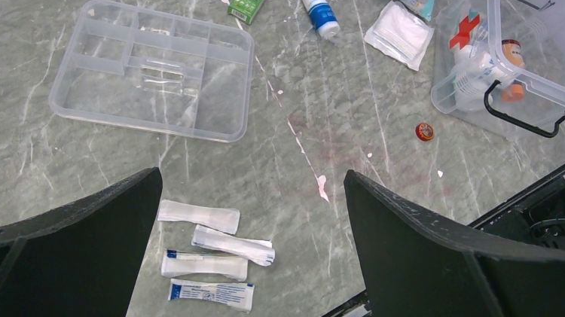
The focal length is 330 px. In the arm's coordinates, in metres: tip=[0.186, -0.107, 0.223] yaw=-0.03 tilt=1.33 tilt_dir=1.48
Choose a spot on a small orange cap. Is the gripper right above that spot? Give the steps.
Small orange cap: pixel (513, 94)
Spot straight below the gripper: (208, 236)
Offset right in the image ~ 0.383 m
Offset up in the image ~ 0.192 m
Image right, in the arm's axes = (cos(yaw), sin(yaw)) = (cos(-0.03), sin(-0.03)) = (1.000, -0.030)
Image up, in the arm's axes = (-sin(yaw), cos(yaw)) = (0.030, 1.000)
Move = offset right * image right + offset up * image up = 0.383 * (1.000, -0.030) + 0.192 * (0.030, 1.000) = (0.389, 0.181) m
Target = tip + move = (0.186, -0.107) + (0.389, 0.181) = (0.575, 0.074) m
Length of the move = sqrt(0.389**2 + 0.181**2) = 0.429 m
Lined up (within 0.02 m)? 0.429 >= 0.02, so no
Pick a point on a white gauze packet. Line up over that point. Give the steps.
White gauze packet: pixel (182, 263)
Spot straight below the gripper: (208, 236)
Offset right in the image ~ -0.022 m
Offset up in the image ~ -0.027 m
Image right, in the arm's axes = (cos(yaw), sin(yaw)) = (cos(-0.03), sin(-0.03)) = (1.000, -0.030)
Image up, in the arm's axes = (-sin(yaw), cos(yaw)) = (0.030, 1.000)
Move = offset right * image right + offset up * image up = -0.022 * (1.000, -0.030) + (-0.027) * (0.030, 1.000) = (-0.023, -0.026) m
Target = tip + move = (0.186, -0.107) + (-0.023, -0.026) = (0.163, -0.133) m
Length of the move = sqrt((-0.023)**2 + (-0.026)**2) = 0.035 m
Lined up before the move (within 0.02 m)? 0.035 >= 0.02, so no
